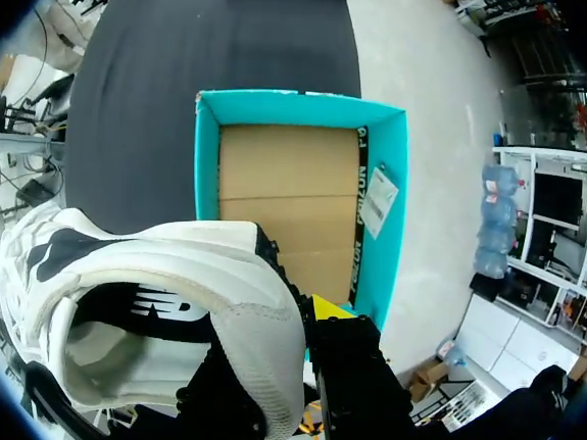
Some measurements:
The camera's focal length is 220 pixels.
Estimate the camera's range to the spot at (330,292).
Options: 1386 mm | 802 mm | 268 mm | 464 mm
464 mm
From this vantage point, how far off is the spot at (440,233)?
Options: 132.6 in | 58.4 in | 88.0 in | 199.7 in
58.4 in
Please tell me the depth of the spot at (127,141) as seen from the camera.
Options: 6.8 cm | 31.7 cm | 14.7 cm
31.7 cm
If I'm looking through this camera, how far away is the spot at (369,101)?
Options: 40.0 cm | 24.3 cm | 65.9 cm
24.3 cm
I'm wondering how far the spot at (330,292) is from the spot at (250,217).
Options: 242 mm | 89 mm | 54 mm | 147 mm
242 mm
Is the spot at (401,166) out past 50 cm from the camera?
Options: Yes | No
No
